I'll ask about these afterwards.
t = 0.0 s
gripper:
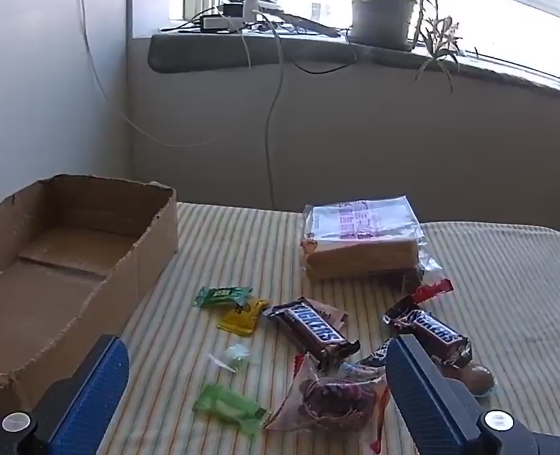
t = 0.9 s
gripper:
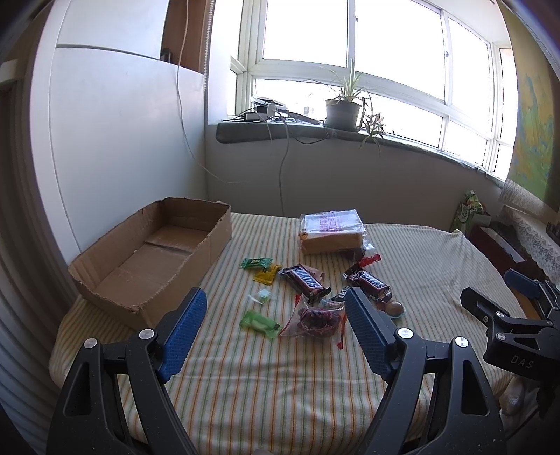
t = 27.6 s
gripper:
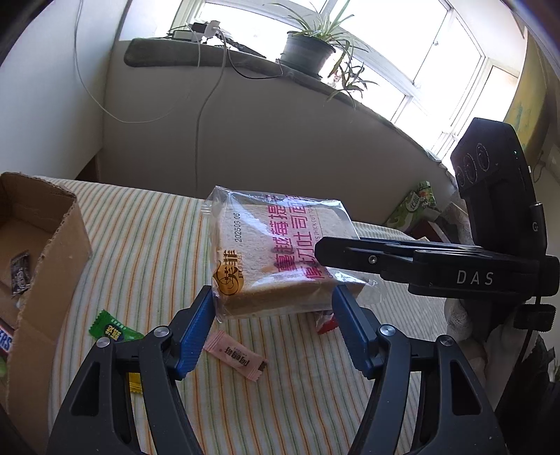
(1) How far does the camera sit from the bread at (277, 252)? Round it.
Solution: About 13 cm
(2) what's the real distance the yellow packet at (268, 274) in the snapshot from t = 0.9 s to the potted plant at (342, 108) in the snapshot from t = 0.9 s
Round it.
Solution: About 66 cm
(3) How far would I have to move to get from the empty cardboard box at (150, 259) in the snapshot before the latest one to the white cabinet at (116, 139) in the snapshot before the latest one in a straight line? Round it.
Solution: About 23 cm
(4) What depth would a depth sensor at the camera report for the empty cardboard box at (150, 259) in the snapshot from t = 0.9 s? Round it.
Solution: About 31 cm
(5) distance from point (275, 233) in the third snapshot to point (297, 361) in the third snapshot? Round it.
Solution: About 11 cm
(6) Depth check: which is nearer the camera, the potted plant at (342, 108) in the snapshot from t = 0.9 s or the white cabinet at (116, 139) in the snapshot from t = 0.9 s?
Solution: The white cabinet
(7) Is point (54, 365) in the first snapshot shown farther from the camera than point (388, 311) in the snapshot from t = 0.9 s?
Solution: No
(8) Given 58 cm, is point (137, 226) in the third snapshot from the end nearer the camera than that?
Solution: Yes
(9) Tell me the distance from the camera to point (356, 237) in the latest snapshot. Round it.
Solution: About 16 cm
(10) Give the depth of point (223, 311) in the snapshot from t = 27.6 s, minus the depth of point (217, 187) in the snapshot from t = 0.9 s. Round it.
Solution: -71 cm
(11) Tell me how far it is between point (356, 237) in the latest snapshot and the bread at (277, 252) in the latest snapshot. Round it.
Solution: About 7 cm
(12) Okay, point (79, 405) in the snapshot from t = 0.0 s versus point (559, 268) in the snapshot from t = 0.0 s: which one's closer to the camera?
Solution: Point (79, 405) in the snapshot from t = 0.0 s
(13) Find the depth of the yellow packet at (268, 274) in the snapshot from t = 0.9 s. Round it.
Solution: About 31 cm
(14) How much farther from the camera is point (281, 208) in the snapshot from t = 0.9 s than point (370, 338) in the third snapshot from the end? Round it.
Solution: 51 cm
